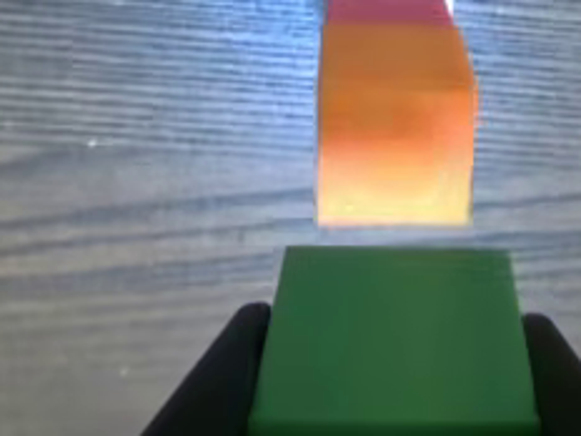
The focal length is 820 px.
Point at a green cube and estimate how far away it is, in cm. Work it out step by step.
Position in the image: (396, 412)
Edges: (256, 397), (532, 397)
Size in pixels = 532 − 256 = 276 px
Actual size ≈ 2.6 cm
Depth = focal length × actual size ÷ size in pixels = 820 × 2.6 ÷ 276 = 7.7 cm
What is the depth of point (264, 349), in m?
0.087
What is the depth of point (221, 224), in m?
0.231
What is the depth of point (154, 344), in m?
0.250
